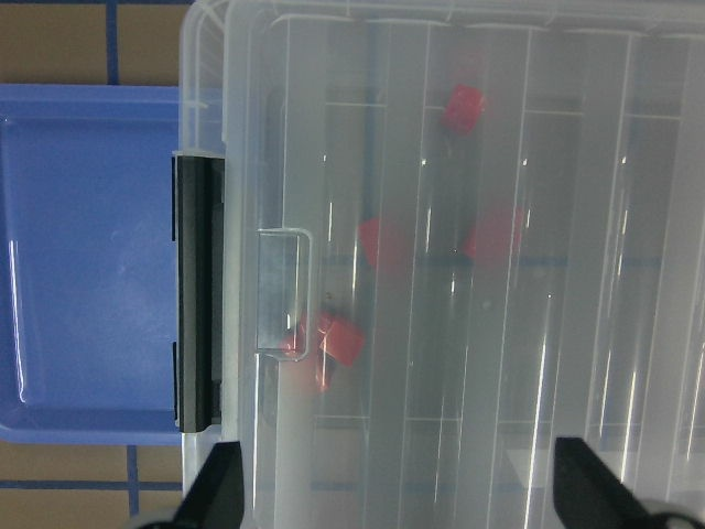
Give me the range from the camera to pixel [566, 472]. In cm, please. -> 13.6
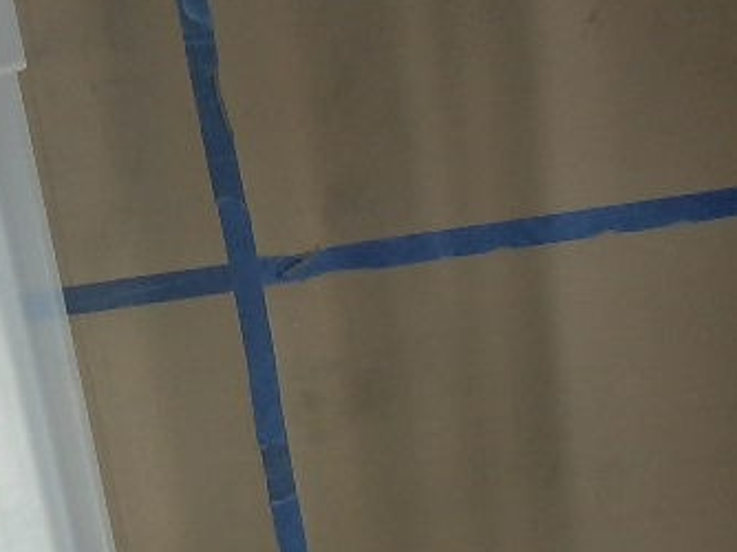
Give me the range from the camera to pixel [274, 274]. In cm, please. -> 34.8
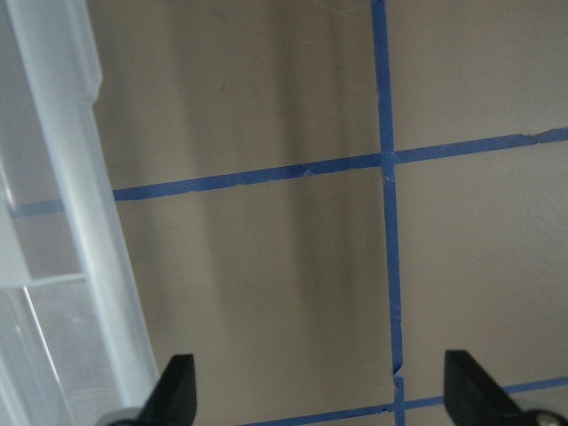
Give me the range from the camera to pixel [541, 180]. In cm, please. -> 32.6
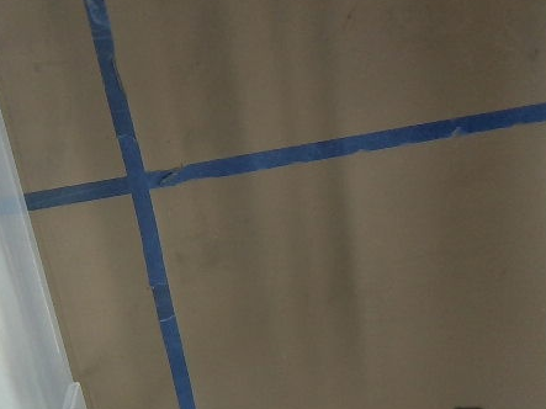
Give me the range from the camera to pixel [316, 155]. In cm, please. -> 31.6
